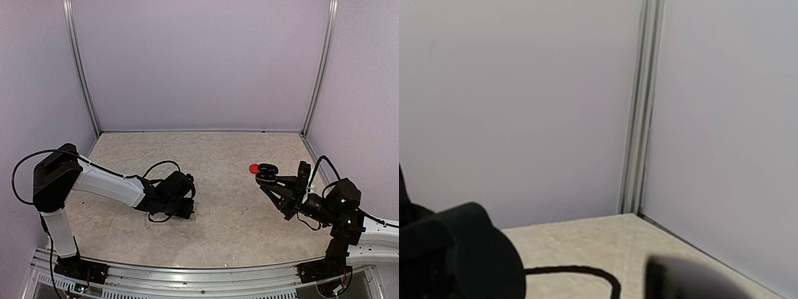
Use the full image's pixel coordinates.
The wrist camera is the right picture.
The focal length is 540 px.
The metal post at (644, 69) has a depth from the camera of 1027mm.
The spot at pixel (661, 148) has a depth from the camera of 1027mm.
The spot at pixel (552, 249) has a depth from the camera of 832mm.
The spot at pixel (666, 199) has a depth from the camera of 1018mm.
The spot at pixel (515, 87) has a depth from the camera of 901mm.
The spot at pixel (513, 100) has a depth from the camera of 906mm.
Along the camera's viewing axis, the spot at pixel (663, 250) is 875mm out.
